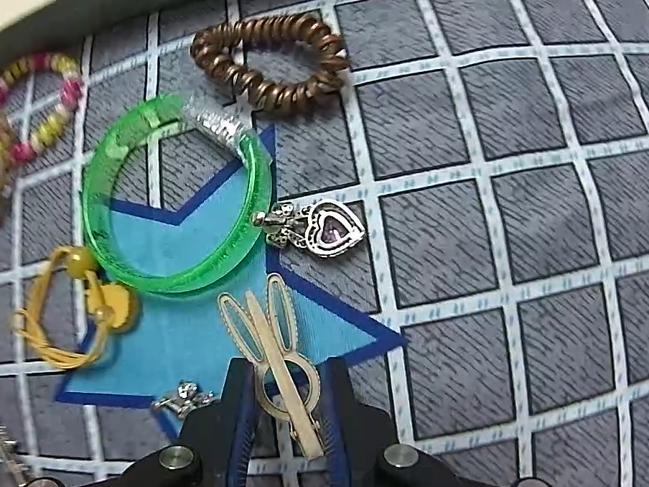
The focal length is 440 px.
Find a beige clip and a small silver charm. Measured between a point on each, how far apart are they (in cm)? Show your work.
Beige clip: at (273, 350), depth ≈ 13.0 cm
Small silver charm: at (325, 228), depth ≈ 14.2 cm
Gap across the image ≈ 4.1 cm
Depth gap = 14.2 - 13.0 = 1.2 cm
Total distance = √(gap across the image² + depth gap²) = √(4.1² + 1.2²) = 4.3 cm
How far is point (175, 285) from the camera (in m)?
0.148
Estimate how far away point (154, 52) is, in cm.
17.5
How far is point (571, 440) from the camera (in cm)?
11.4
